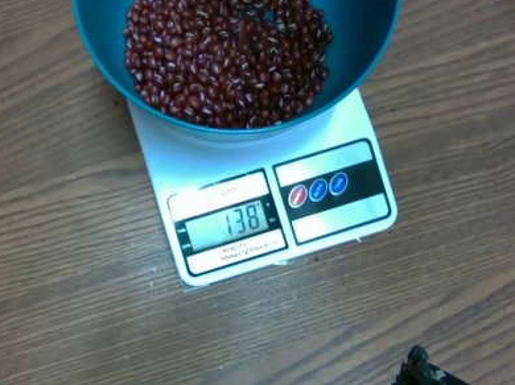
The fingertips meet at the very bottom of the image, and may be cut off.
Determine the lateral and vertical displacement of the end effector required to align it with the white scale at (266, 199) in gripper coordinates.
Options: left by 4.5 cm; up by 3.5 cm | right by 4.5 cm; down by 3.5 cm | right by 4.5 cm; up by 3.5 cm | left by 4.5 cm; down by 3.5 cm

right by 4.5 cm; down by 3.5 cm

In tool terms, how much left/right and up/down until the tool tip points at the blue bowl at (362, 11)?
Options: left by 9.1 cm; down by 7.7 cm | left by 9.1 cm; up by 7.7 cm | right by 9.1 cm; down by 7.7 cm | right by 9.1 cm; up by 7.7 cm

right by 9.1 cm; up by 7.7 cm

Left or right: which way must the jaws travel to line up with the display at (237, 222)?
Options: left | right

right

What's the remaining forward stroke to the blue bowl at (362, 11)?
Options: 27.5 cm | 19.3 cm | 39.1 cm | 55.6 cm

19.3 cm

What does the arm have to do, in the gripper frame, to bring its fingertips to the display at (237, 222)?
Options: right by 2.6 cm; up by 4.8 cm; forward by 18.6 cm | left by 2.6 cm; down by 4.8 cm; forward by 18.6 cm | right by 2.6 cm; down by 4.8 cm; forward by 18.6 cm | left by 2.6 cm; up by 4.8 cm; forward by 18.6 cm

right by 2.6 cm; down by 4.8 cm; forward by 18.6 cm

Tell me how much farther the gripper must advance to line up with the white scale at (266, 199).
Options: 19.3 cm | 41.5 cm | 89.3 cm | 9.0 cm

19.3 cm

